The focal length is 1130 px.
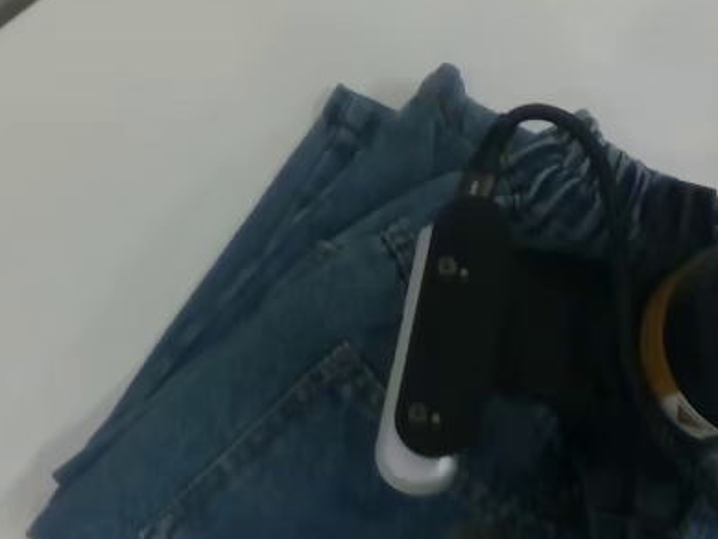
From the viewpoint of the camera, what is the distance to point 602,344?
328 mm

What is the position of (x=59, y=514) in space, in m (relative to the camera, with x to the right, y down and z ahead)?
(-0.108, 0.088, 0.405)

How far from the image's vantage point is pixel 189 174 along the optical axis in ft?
1.584

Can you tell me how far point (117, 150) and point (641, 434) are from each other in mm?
264

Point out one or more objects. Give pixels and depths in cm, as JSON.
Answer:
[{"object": "pants", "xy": [261, 512], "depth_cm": 40.8}]

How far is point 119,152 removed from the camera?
484 mm

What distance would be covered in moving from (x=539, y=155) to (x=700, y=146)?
9.2cm

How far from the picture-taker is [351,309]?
0.446 m

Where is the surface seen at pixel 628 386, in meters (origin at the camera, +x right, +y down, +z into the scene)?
(0.077, 0.033, 0.320)

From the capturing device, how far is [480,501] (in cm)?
41.5

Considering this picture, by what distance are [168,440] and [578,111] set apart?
0.778 ft

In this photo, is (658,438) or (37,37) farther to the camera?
(37,37)

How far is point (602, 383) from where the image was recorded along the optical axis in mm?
325

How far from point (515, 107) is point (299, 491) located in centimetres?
20.6

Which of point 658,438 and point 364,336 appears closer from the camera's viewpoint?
point 658,438

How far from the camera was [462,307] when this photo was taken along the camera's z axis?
1.012 ft

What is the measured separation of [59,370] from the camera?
43.7 centimetres
